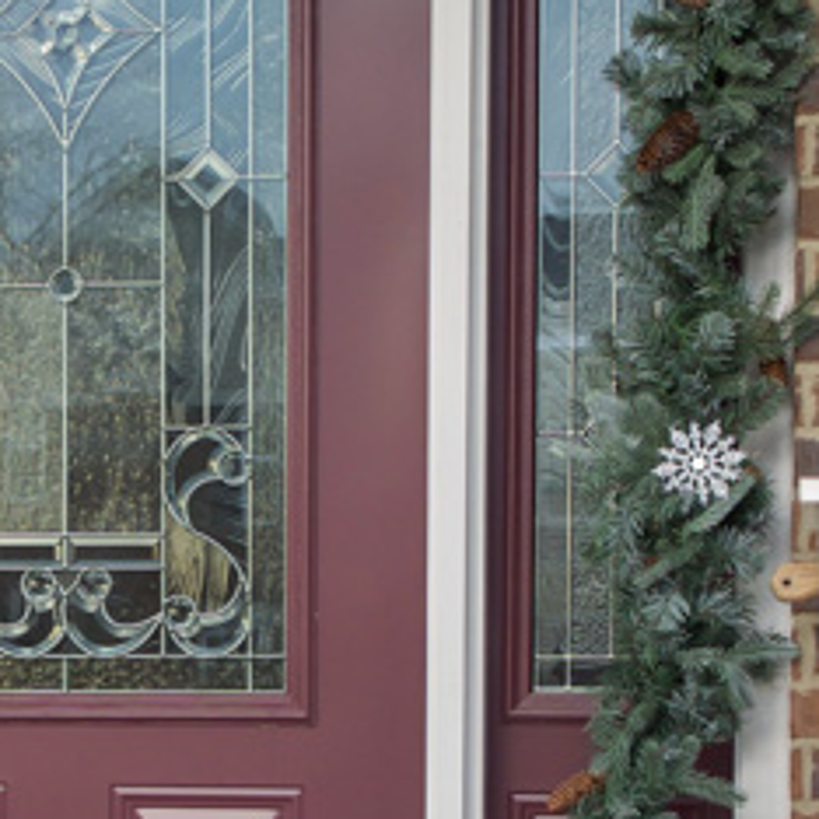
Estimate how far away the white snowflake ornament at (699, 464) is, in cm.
319.9
